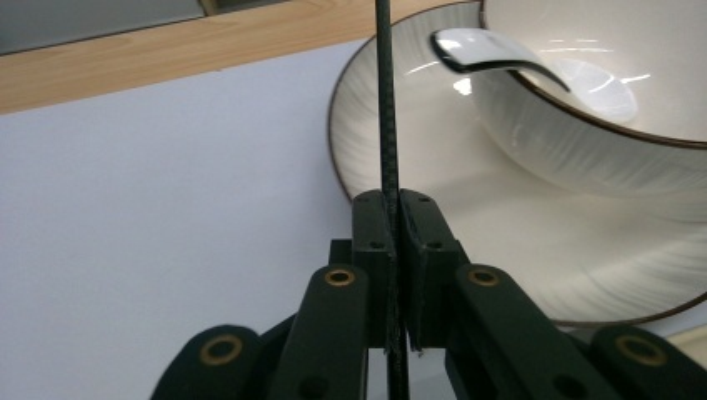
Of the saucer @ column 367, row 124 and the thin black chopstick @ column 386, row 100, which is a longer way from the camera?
The saucer
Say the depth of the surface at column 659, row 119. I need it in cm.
About 16.3 cm
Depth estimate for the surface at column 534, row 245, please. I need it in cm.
About 15.6 cm
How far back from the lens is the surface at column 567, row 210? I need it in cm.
About 16.3 cm
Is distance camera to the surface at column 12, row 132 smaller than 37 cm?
Yes
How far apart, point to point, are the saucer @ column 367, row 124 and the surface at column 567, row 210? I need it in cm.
About 10.2 cm
